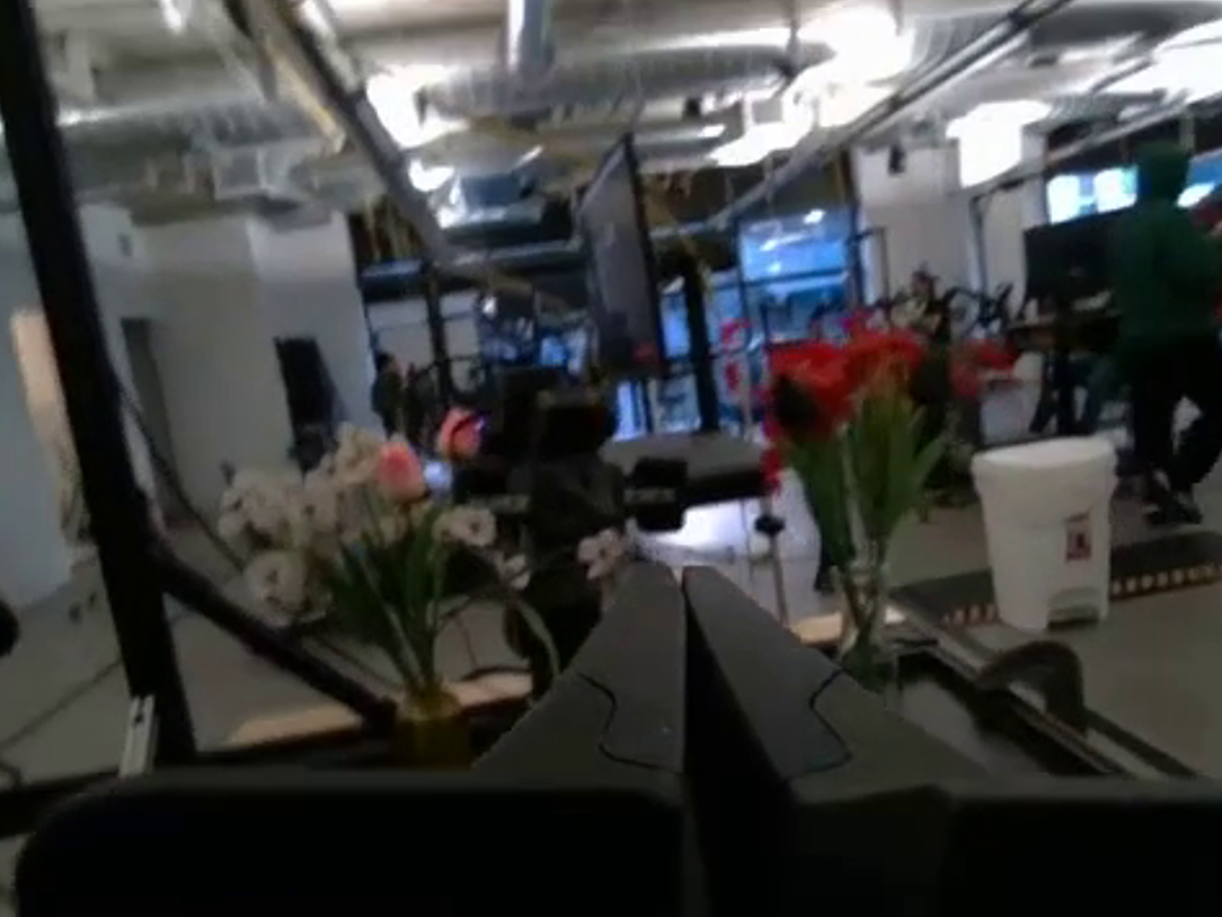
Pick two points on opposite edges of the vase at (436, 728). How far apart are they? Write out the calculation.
Physical span ≈ 5.9 cm
Endpoints: (396, 728), (468, 728)
Apparent span = 468 - 396 = 72 px
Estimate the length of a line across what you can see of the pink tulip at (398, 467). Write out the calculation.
Physical span ≈ 4.4 cm
Endpoints: (392, 439), (406, 502)
Apparent span = √((406 - 392)² + (502 - 439)²) = 65 px
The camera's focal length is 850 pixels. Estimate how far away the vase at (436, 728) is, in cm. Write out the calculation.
Depth = focal length × physical span / apparent span = 850 × 5.9 / 72 = 69.7 cm
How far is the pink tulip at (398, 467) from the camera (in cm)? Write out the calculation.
Depth = focal length × physical span / apparent span = 850 × 4.4 / 65 = 57.5 cm
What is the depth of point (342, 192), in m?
5.642
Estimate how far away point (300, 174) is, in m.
5.605
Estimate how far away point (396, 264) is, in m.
5.680
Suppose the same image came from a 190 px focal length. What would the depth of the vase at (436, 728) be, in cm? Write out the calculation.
Depth = focal length × physical span / apparent span = 190 × 5.9 / 72 = 15.6 cm
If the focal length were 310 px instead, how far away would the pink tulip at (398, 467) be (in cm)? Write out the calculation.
Depth = focal length × physical span / apparent span = 310 × 4.4 / 65 = 21.0 cm
